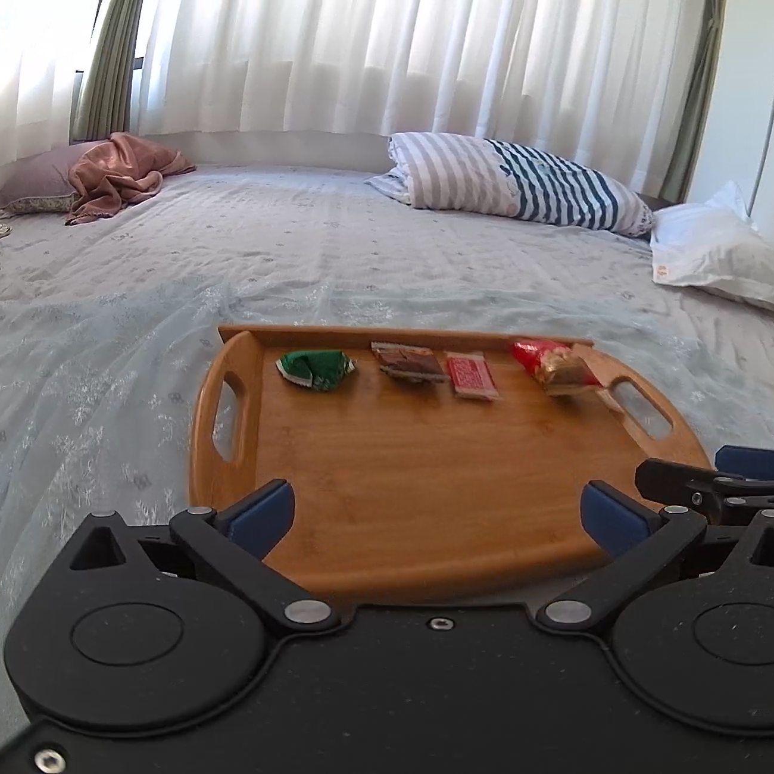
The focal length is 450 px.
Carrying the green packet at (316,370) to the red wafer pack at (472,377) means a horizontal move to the right in the frame.
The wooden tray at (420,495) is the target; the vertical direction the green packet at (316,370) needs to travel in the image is down.
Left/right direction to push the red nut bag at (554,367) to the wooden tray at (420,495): left.
